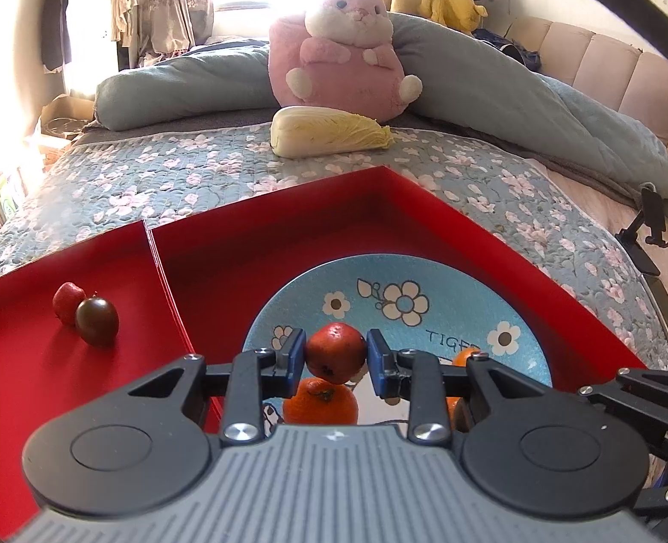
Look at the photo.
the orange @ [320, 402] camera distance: 156 millimetres.
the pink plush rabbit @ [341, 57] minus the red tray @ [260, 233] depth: 252 millimetres.
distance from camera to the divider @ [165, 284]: 173 millimetres.
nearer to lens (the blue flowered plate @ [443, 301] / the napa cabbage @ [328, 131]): The blue flowered plate.
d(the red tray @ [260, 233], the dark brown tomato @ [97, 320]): 156 millimetres.
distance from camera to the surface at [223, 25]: 1656 millimetres.
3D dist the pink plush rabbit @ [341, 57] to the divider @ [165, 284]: 563 millimetres.
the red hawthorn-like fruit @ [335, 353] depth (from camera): 132 millimetres.
